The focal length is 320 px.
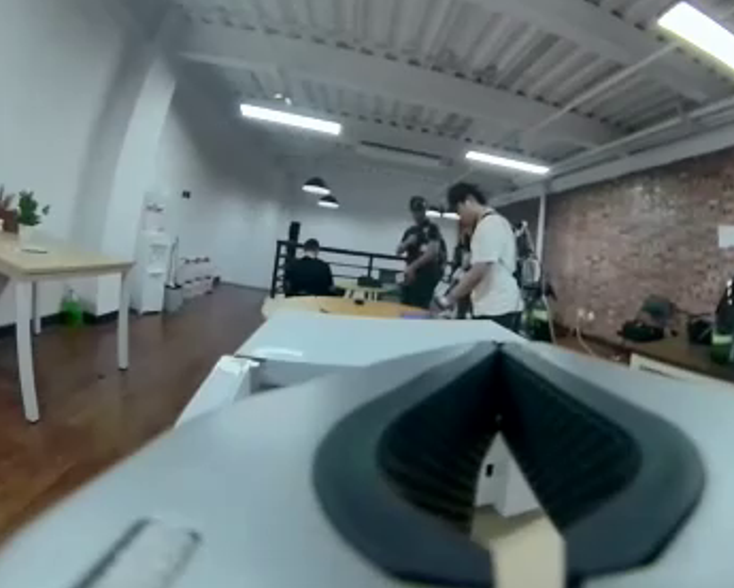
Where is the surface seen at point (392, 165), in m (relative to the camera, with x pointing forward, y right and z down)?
(4.741, 0.317, -1.951)

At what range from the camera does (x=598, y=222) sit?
326.6 cm

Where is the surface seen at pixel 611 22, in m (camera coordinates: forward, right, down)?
(1.097, 1.429, -1.650)

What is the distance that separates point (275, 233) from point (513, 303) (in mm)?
4332

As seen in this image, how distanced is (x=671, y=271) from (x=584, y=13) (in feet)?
8.517

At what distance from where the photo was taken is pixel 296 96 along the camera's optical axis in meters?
3.733

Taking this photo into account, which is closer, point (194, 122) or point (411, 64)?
point (411, 64)

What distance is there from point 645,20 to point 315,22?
8.542 ft

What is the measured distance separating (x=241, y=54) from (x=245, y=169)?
2.536 meters

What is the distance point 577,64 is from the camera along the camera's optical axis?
176.1 centimetres

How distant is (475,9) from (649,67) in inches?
52.96

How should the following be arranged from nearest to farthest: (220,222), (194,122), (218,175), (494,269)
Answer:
(494,269)
(194,122)
(218,175)
(220,222)

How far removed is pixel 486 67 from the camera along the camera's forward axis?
2202mm

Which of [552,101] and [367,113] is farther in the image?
[367,113]

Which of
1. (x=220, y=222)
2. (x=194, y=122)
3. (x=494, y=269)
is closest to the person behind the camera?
(x=494, y=269)

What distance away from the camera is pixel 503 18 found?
5.026 ft

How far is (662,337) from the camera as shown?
7.334 feet

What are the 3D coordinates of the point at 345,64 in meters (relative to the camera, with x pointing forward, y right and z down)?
(2.473, -0.325, -1.970)

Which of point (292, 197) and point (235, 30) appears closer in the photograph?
point (235, 30)

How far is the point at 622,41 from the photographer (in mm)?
1124

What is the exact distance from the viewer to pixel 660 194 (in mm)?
2261

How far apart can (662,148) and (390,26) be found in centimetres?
302.5

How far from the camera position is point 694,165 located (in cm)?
178.2
